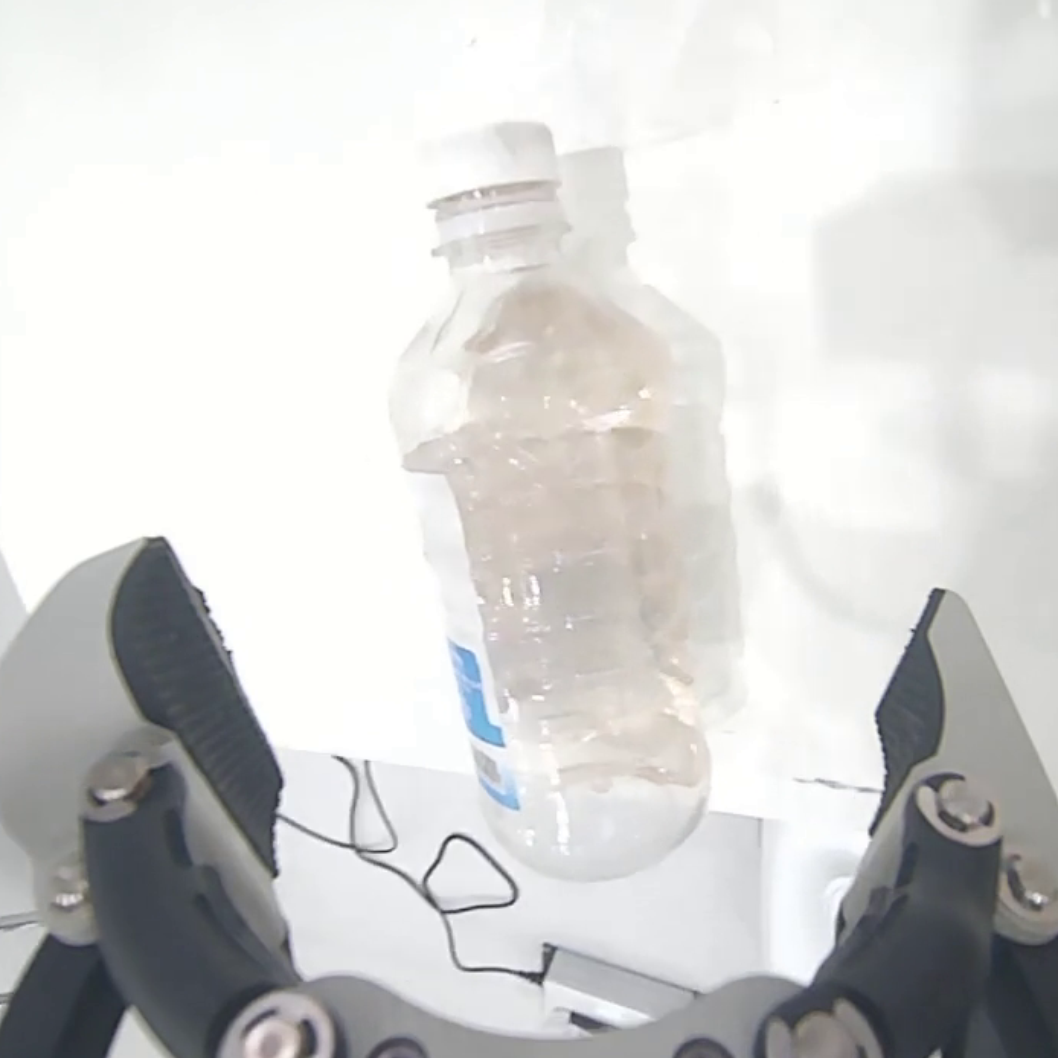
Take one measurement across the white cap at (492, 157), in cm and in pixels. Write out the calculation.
Physical span ≈ 2.7 cm
Edge pixels: (426, 168), (554, 148)
Span in pixels = √((554 - 426)² + (168 - 148)²) = 130 px
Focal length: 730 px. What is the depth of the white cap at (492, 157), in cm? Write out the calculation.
Distance = focal length × physical span / span in pixels = 730 × 2.7 / 130 = 15.2 cm
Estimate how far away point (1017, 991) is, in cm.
7.6
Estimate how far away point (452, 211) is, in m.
0.150
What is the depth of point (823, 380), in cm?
18.2
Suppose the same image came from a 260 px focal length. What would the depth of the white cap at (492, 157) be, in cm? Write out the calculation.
Distance = focal length × physical span / span in pixels = 260 × 2.7 / 130 = 5.4 cm
